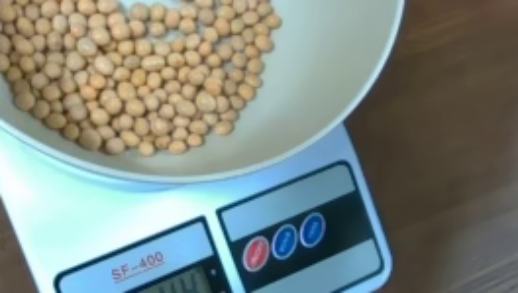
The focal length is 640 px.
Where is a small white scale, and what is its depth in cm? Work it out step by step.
Location: (185, 270)
Edges: (30, 265), (349, 137)
Size in pixels = sqrt((349 - 30)^2 + (265 - 137)^2) = 344 px
Real size ≈ 15.0 cm
Depth = focal length * real size / size in pixels = 640 * 15.0 / 344 = 27.9 cm
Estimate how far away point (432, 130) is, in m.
0.330
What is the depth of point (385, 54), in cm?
20.8
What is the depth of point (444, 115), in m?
0.333
